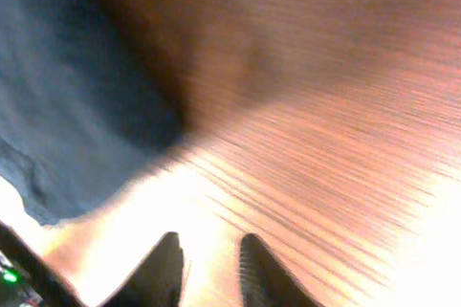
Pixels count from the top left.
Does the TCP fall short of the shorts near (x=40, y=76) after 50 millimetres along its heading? yes
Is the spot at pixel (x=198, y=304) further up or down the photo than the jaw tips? In the photo, the spot at pixel (x=198, y=304) appears further down.
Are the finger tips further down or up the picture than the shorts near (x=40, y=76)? The finger tips are further down in the picture.
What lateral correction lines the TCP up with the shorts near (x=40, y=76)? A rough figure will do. 8 centimetres left, approximately.
